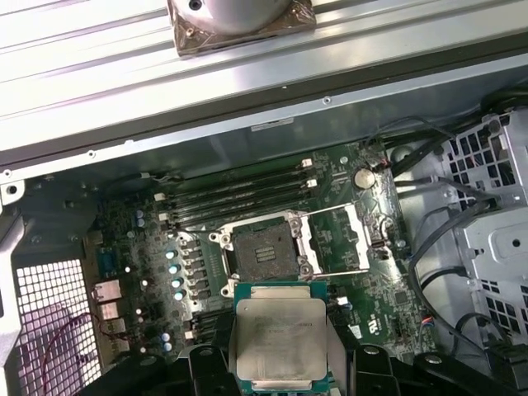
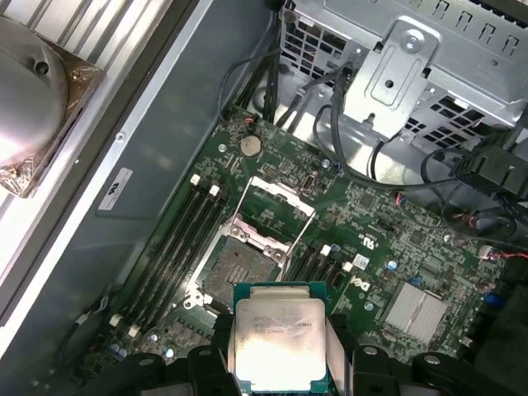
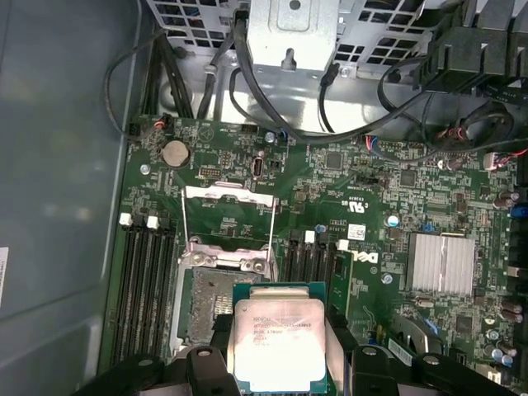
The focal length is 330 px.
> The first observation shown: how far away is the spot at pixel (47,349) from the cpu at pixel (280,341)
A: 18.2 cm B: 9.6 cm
A
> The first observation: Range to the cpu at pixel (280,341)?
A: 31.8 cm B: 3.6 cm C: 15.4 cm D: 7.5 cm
C
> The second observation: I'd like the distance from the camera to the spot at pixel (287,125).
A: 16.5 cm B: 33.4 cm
B
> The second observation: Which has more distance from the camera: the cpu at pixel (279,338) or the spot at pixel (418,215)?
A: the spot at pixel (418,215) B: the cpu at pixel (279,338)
A
